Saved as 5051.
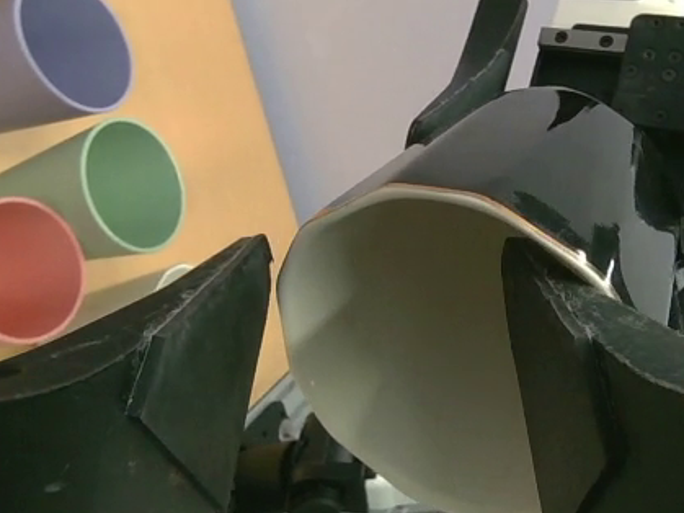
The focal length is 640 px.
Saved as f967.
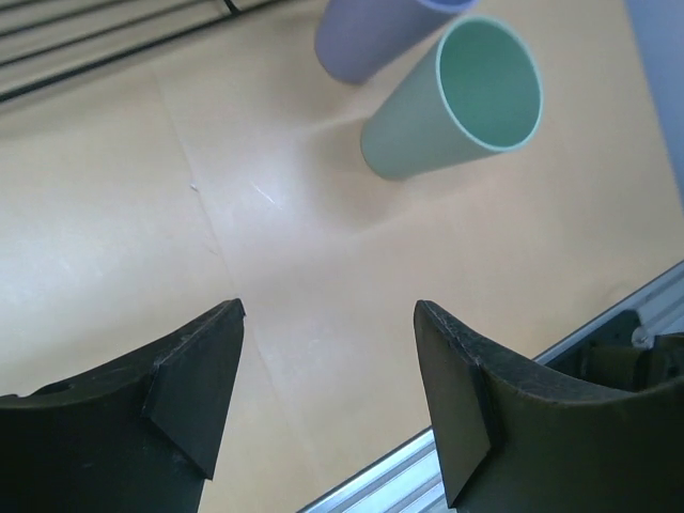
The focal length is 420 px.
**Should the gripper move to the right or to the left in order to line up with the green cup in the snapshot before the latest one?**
left

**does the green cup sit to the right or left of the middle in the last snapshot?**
right

